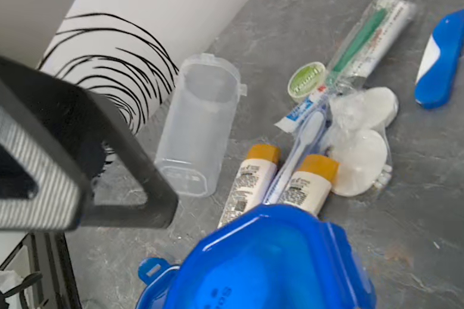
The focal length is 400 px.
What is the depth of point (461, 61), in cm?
33.4
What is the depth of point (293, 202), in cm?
33.1
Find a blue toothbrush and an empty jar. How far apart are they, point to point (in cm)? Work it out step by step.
Blue toothbrush: at (442, 59), depth ≈ 33.8 cm
Empty jar: at (198, 125), depth ≈ 45.0 cm
Offset in the image plane ≈ 22.1 cm
Depth offset = 45.0 - 33.8 = 11.2 cm
Distance = sqrt(offset in the image plane^2 + depth offset^2) = sqrt(22.1^2 + 11.2^2) = 24.8 cm
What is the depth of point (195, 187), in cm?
43.6
